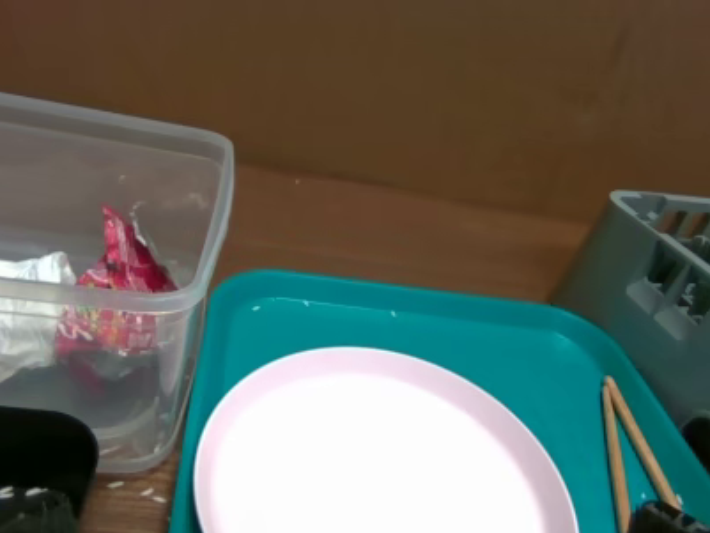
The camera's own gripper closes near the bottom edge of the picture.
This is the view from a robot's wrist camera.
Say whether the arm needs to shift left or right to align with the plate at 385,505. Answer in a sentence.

In the photo, the plate at 385,505 is found to the right of the gripper.

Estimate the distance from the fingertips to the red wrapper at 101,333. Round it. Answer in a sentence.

The gap from the gripper tips to the red wrapper at 101,333 is around 17 cm.

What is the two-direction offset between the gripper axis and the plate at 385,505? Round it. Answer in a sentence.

It's 2 cm right and 13 cm down in the gripper's frame.

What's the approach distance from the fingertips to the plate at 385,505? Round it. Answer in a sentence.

Projected onto the approach axis, the distance from the fingertips to the plate at 385,505 comes to 14 cm.

